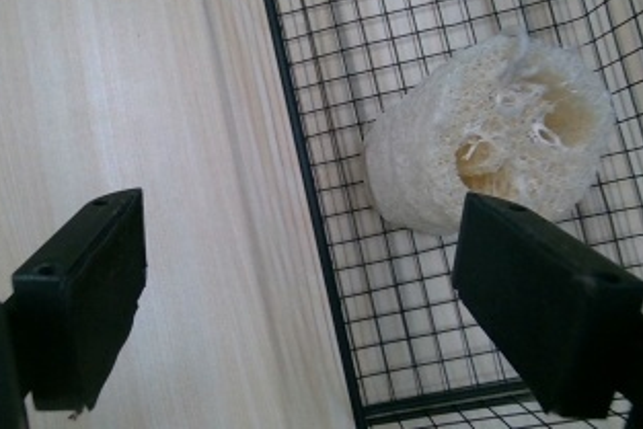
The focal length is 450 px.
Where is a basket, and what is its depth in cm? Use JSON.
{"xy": [383, 3], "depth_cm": 22.4}
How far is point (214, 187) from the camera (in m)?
0.23
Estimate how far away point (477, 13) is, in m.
0.22
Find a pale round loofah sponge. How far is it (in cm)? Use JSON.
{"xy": [498, 132], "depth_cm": 13.7}
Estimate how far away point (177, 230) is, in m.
0.23
